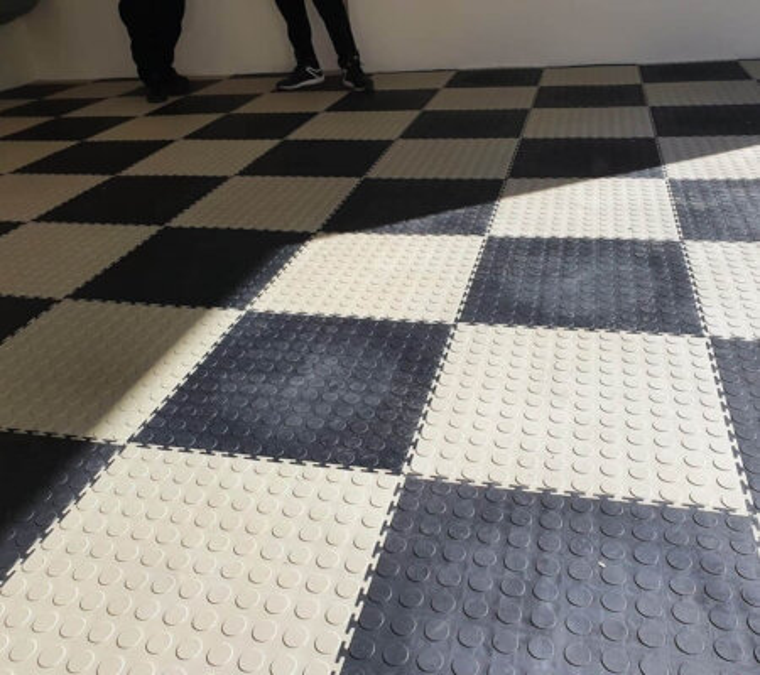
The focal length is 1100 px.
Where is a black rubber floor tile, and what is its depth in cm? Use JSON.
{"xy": [306, 392], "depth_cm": 219.2}
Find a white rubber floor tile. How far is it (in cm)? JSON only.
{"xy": [580, 417], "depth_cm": 205.8}
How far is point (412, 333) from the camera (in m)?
2.35
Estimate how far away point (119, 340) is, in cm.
242.6
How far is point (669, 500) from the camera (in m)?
1.88
